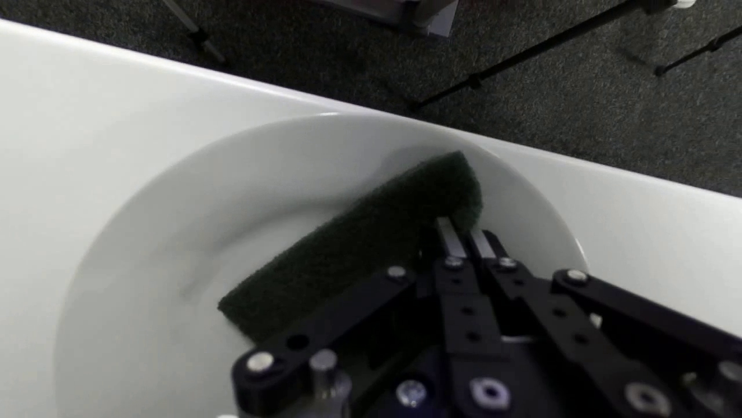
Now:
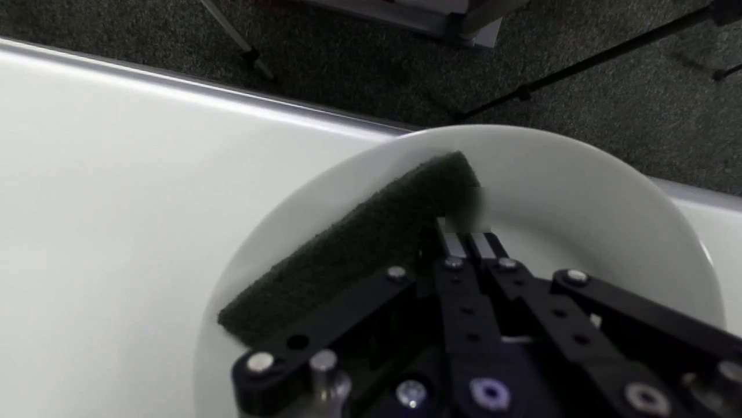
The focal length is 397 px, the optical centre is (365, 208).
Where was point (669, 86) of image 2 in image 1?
[615, 80]
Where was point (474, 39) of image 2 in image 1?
[428, 28]
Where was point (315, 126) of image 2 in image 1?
[188, 71]
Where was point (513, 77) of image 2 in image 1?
[468, 67]
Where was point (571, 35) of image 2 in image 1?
[523, 28]
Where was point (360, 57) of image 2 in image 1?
[315, 42]
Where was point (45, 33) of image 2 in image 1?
out of view
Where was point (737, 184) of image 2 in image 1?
[675, 175]
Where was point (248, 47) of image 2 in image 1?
[195, 28]
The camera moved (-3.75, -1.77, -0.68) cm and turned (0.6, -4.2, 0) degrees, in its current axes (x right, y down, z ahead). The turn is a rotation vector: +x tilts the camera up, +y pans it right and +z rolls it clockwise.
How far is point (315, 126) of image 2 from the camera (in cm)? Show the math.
In image 1: (188, 71)
Lens distortion: small
With the camera's turn undone = (188, 71) rotated by (-0.6, 4.2, 0) degrees = (222, 80)
Parallax in x = 222 - 315 = -93 px
Pixels from centre = 222 - 365 = -143 px
Depth = (focal length * move right - pixels from centre * move ahead) / parallax = (397 * (-3.75) - (-143) * (-0.68)) / (-93) = (-1488.75 - 97.24) / (-93) = -1585.99 / (-93) = 17.1 cm
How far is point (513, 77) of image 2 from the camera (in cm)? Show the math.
In image 1: (468, 67)
Lens distortion: small
With the camera's turn undone = (468, 67) rotated by (-0.6, 4.2, 0) degrees = (499, 69)
Parallax in x = 499 - 513 = -14 px
Pixels from centre = 499 - 365 = 134 px
Depth = (focal length * move right - pixels from centre * move ahead) / parallax = (397 * (-3.75) - 134 * (-0.68)) / (-14) = (-1488.75 - (-91.12)) / (-14) = -1397.63 / (-14) = 99.8 cm
